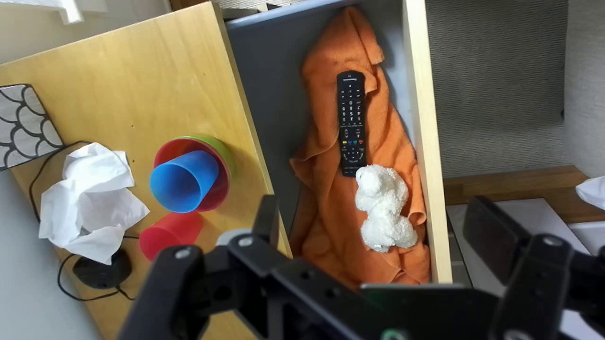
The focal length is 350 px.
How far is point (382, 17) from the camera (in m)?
0.64
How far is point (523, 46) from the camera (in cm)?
106.6
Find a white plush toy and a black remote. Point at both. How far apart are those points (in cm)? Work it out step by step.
White plush toy: at (384, 207), depth ≈ 66.0 cm
Black remote: at (351, 123), depth ≈ 67.8 cm
Difference across the image ≈ 17.4 cm
Depth difference = 67.8 − 66.0 = 1.8 cm
Distance = √(difference across the image² + depth difference²) = √(17.4² + 1.8²) = 17.5 cm
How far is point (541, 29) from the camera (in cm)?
104.0
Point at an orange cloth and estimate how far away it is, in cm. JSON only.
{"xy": [326, 207], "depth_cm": 76.0}
